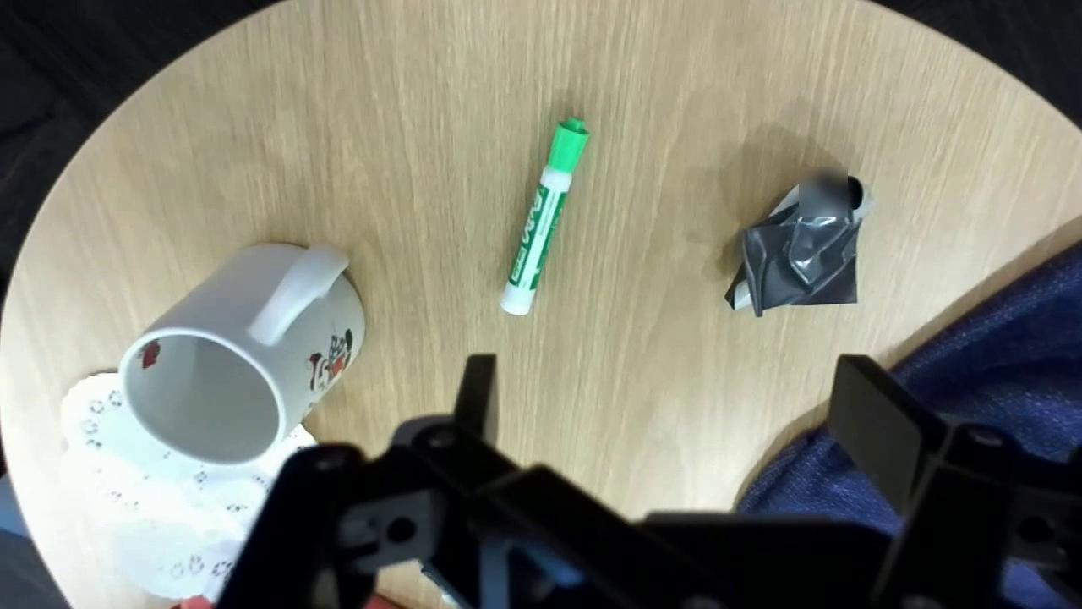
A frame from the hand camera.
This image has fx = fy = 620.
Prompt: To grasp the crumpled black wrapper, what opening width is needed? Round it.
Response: 6cm

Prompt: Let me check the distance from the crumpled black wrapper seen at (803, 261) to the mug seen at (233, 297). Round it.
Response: 29cm

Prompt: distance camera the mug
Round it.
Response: 31cm

